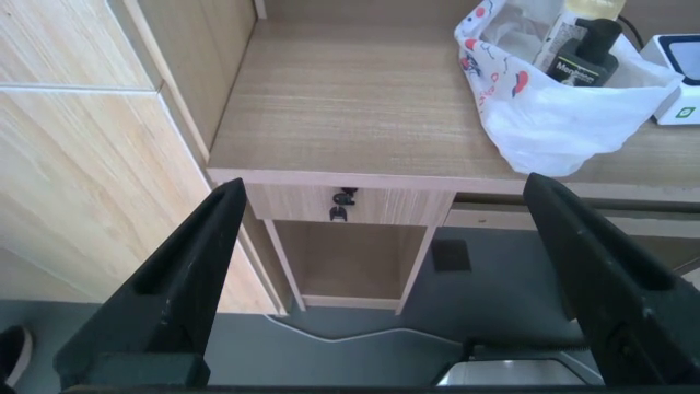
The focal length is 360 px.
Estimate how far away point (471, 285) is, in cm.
110.3
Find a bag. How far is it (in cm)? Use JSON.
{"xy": [552, 122], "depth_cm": 36.5}
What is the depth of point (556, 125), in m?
0.37
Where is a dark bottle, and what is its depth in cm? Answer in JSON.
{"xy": [584, 65], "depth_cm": 40.0}
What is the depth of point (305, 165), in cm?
42.9
